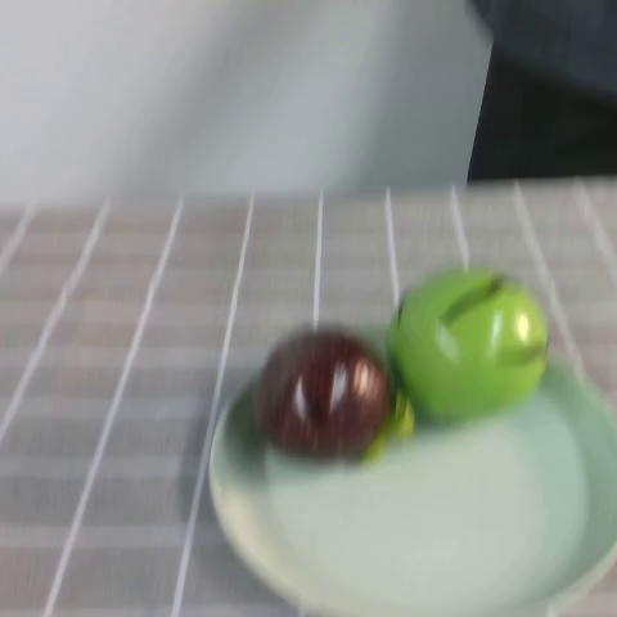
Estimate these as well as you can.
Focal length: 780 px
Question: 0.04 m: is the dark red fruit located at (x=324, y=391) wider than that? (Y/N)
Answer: Y.

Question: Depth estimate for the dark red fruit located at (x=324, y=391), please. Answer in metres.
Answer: 0.337 m.

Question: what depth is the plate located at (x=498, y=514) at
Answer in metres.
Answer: 0.352 m.

